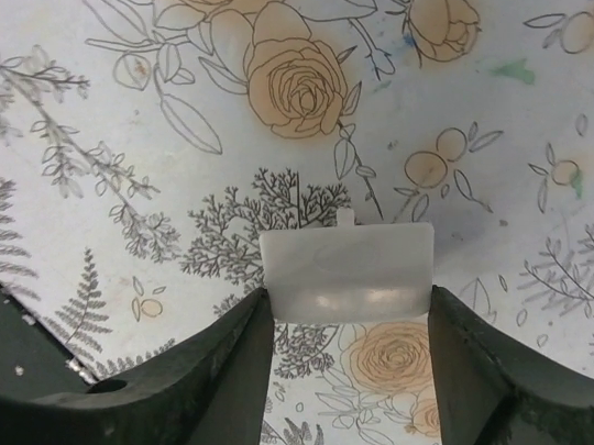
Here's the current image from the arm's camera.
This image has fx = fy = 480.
Camera-to-spot at pixel (x=359, y=69) range in cm? Digits only.
12.3

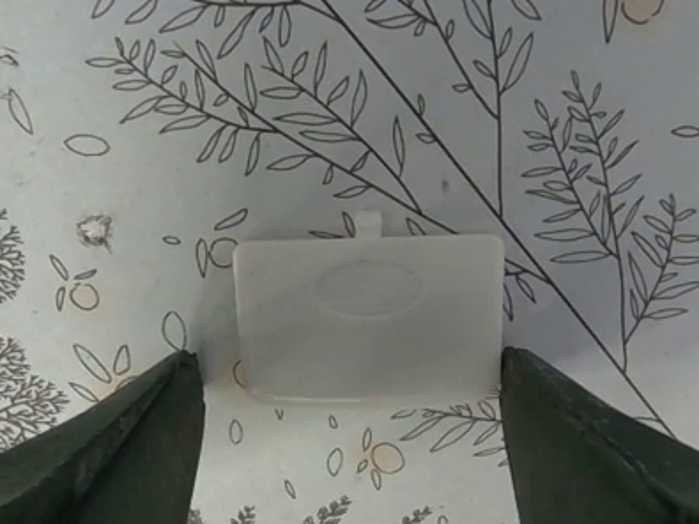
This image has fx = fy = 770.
Camera-to-spot at pixel (x=66, y=80) range in cm? Digits only.
12.8

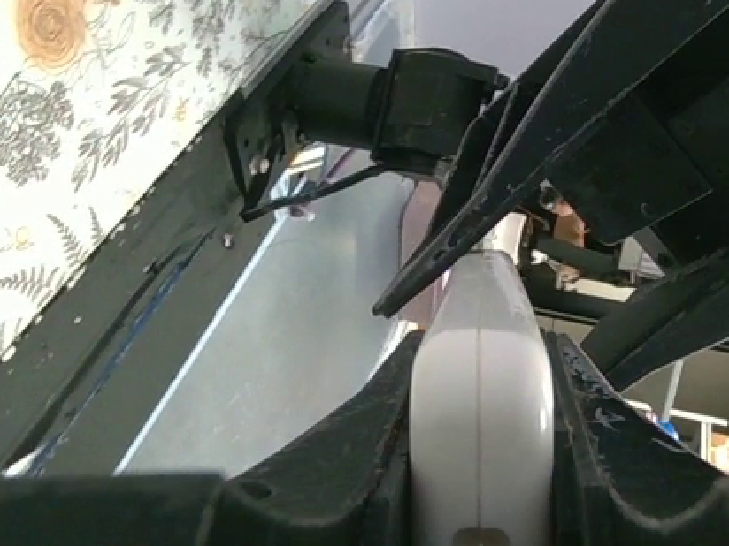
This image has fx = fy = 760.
Camera-to-spot at pixel (x=329, y=446) range in cm? Digits only.
9.3

